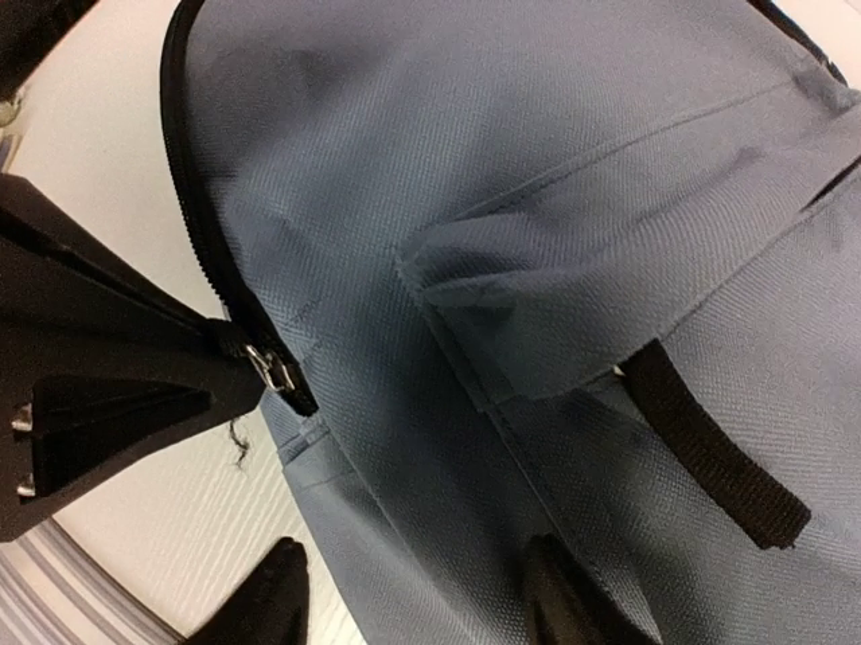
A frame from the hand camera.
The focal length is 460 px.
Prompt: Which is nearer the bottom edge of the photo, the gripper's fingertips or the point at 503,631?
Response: The point at 503,631 is nearer the bottom of the photo than the gripper's fingertips.

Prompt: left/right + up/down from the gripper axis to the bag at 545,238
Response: It's 3.0 centimetres right and 5.5 centimetres up in the gripper's frame.

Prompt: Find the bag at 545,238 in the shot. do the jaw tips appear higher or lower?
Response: In the shot, the jaw tips appear lower than the bag at 545,238.

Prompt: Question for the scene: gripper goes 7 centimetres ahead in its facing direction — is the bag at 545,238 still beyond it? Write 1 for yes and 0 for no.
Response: 0

